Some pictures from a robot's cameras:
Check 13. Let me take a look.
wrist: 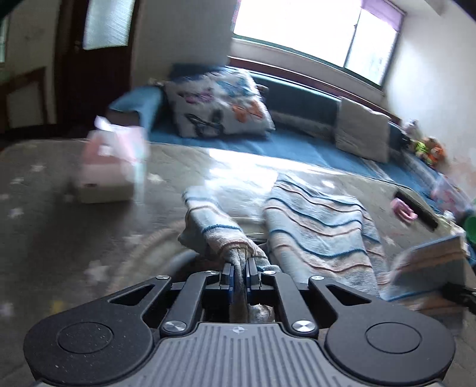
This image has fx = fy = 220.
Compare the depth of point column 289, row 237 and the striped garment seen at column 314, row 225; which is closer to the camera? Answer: point column 289, row 237
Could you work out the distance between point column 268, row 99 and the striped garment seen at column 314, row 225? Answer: 153.4 cm
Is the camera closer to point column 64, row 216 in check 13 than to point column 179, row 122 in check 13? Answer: yep
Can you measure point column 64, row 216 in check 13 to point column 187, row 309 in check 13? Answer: 26.2 cm
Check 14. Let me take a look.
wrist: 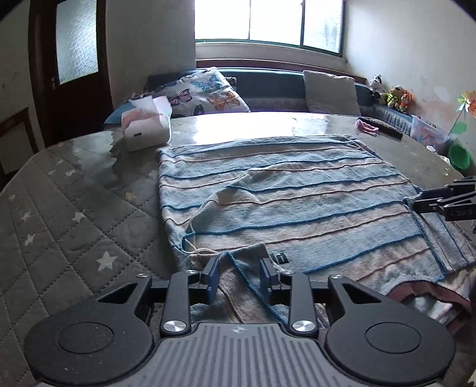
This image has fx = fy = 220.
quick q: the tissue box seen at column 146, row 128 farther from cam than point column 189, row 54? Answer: nope
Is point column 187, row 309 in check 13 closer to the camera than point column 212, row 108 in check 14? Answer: yep
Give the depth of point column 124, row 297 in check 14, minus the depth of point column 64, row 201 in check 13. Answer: -15.8 cm
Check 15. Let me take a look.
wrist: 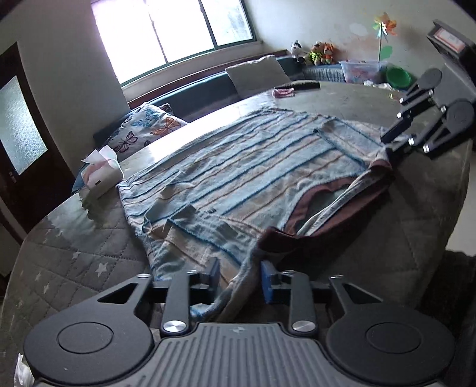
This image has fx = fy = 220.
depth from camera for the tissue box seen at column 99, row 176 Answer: 42.1 cm
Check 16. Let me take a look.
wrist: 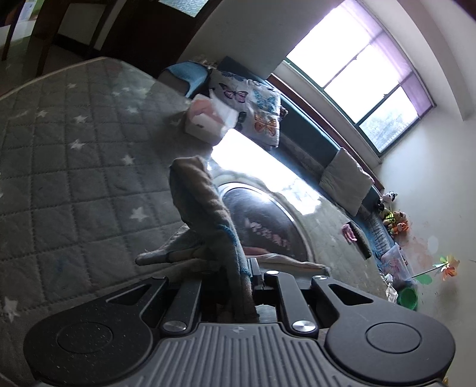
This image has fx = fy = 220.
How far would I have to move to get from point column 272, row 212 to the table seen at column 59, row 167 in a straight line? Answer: 41.1 cm
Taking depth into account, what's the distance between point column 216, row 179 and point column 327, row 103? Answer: 252.5 cm
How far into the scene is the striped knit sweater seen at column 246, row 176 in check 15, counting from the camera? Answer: 30.8 cm
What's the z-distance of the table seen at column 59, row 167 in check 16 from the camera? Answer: 21.8 cm
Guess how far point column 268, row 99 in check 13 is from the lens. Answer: 154.1 cm
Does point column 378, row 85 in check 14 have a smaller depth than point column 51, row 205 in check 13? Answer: nope
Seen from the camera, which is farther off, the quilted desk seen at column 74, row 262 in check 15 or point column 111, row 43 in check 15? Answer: point column 111, row 43 in check 15
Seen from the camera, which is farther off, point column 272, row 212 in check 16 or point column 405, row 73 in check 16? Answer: point column 405, row 73 in check 16
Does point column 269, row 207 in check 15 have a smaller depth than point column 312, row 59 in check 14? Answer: yep
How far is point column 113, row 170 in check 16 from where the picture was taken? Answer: 27.8 cm
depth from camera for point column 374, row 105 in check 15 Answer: 40.8 cm
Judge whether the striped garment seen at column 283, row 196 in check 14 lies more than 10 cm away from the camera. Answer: yep
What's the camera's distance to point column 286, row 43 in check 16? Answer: 151.6 cm
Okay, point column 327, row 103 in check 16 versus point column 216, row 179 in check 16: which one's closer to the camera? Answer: point column 216, row 179 in check 16
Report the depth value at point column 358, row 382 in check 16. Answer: 3.5 cm
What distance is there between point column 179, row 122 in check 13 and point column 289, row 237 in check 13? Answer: 116.7 cm
